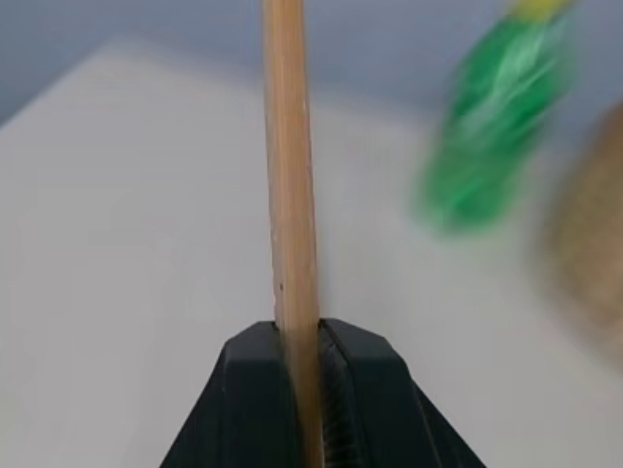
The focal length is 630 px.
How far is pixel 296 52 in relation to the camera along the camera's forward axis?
100mm

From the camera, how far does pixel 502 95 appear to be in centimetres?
39.0

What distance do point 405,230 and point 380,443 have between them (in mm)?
342

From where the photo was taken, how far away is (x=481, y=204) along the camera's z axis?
0.424m

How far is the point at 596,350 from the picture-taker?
0.341 m

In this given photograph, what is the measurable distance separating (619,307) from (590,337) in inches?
1.06

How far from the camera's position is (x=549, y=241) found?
41.0cm

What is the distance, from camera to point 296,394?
88 mm

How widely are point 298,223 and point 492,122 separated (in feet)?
1.080

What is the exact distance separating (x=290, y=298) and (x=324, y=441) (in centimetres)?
2.1

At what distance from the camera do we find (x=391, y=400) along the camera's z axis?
7.2cm

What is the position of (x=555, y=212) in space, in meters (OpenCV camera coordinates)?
(0.151, -0.012, 0.410)

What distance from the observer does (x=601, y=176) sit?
37.1 centimetres

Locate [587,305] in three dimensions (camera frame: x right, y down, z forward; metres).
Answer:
(0.155, 0.042, 0.369)

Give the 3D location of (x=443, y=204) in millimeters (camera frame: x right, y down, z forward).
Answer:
(87, -18, 433)

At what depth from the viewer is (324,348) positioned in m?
0.087
